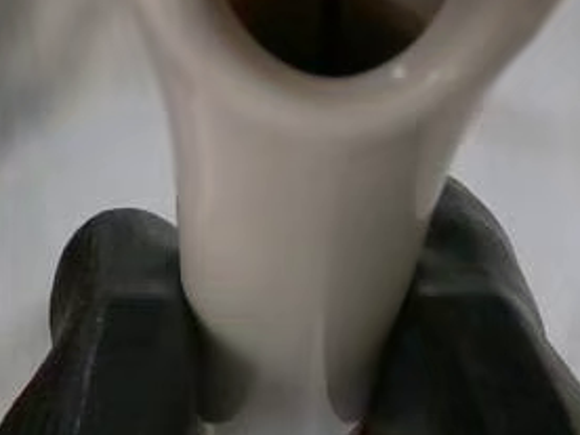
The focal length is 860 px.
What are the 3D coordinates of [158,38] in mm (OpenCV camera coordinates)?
(-9, -12, 59)

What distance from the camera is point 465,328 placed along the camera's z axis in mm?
70

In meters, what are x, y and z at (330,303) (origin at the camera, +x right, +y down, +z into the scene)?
(0.003, 0.007, 0.071)

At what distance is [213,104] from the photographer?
0.059m

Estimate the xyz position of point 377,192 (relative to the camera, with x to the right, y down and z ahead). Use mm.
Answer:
(6, -2, 62)

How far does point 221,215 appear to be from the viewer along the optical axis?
0.067 m

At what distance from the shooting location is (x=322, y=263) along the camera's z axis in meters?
0.067

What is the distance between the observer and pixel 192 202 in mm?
69

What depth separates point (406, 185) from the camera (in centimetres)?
6.3

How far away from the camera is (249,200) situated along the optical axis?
0.064 metres

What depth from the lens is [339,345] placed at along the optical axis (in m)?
0.076

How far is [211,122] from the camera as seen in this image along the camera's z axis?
2.37 inches
